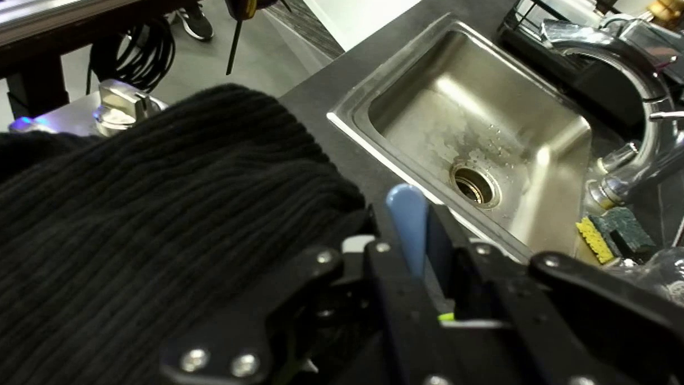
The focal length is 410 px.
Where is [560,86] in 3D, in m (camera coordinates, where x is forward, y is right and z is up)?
(0.889, 0.472, 0.229)

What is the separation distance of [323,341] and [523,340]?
0.057m

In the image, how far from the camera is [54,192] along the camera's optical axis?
0.163 meters

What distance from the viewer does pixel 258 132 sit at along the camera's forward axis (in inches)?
8.12

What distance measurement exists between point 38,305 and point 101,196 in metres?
0.045

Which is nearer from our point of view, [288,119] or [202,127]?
[202,127]

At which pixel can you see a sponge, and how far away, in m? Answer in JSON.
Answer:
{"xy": [620, 229], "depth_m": 0.566}

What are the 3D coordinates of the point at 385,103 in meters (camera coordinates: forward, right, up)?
(0.702, 0.074, 0.153)

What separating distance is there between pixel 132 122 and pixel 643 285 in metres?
0.442

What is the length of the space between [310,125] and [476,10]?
670mm

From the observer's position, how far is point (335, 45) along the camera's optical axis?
79.76 inches

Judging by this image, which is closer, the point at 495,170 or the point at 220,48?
the point at 495,170

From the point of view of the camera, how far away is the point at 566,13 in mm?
776

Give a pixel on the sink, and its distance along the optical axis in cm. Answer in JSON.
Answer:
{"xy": [416, 123], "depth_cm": 84.0}

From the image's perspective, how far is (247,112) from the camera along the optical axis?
20.3cm

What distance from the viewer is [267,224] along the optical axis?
0.509 feet

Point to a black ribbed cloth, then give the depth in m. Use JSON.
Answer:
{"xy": [176, 212], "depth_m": 0.153}

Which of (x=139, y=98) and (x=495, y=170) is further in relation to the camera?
(x=495, y=170)

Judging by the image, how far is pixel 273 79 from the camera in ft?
5.952

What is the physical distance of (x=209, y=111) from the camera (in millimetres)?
193
